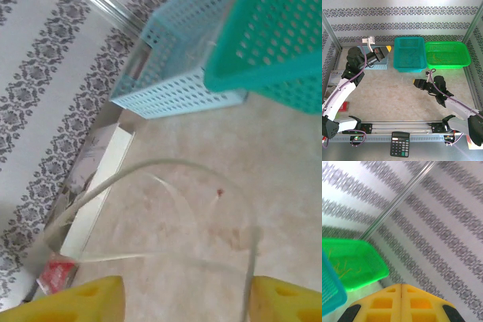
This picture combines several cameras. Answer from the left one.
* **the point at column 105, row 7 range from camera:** 80.5 cm.
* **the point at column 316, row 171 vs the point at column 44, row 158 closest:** The point at column 316, row 171.
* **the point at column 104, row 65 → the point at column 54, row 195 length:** 35.2 cm.
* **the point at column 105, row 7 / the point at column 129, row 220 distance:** 58.0 cm.
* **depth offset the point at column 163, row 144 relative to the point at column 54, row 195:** -24.8 cm.
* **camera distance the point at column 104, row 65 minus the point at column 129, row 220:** 33.4 cm.
